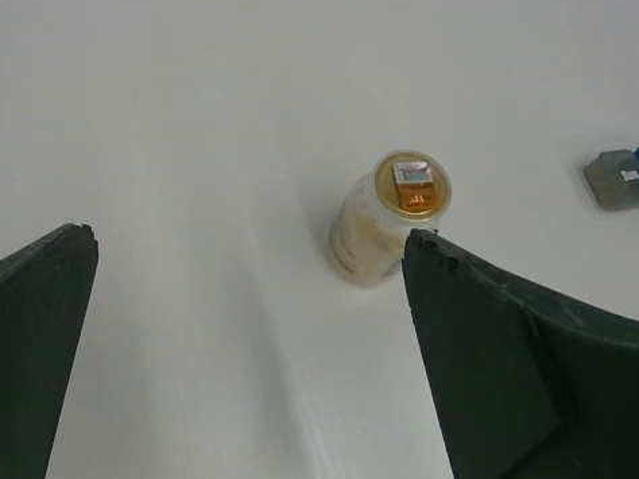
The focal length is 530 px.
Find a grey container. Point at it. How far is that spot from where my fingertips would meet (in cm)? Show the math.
Where the fingertips would meet: at (248, 241), depth: about 14.9 cm
Grey container: at (619, 184), depth: about 34.5 cm
Forward = object depth - fingertip depth = 34.5 - 14.9 = 19.6 cm
Right of the fingertips: about 24.0 cm
Down from the fingertips: about -1.3 cm
Distance = sqrt(forward^2 + right^2 + down^2) = sqrt(19.6^2 + 24.0^2 + (-1.3)^2) = 31.0 cm
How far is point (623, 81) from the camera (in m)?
0.414
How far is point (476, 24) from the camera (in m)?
0.430
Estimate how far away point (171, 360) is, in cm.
29.5
